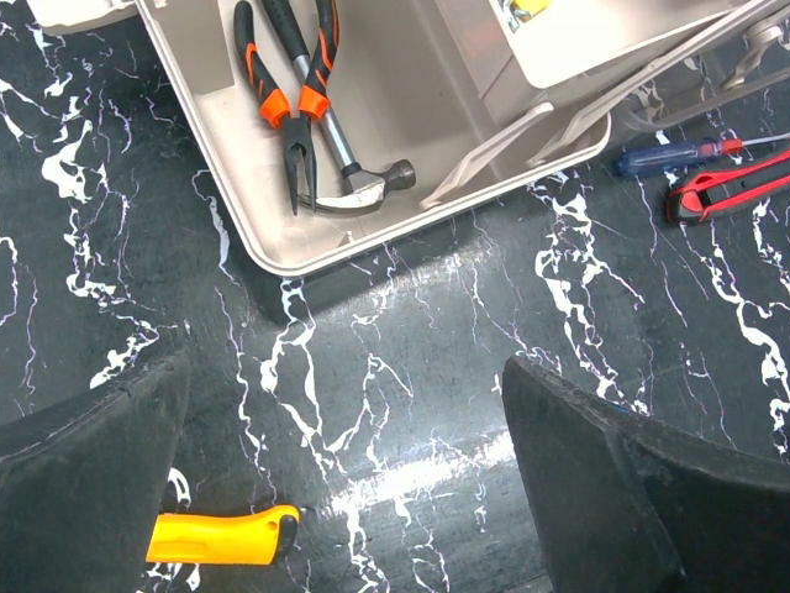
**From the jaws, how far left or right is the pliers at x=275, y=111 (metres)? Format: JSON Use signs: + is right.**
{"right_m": -0.049}

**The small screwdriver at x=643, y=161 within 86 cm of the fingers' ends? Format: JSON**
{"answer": true}

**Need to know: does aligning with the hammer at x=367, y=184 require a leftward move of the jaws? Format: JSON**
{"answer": false}

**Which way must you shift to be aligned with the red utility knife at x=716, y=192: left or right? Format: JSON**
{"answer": "right"}

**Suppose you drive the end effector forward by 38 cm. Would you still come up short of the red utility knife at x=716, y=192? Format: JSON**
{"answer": false}

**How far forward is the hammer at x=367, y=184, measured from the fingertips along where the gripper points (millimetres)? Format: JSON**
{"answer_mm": 213}

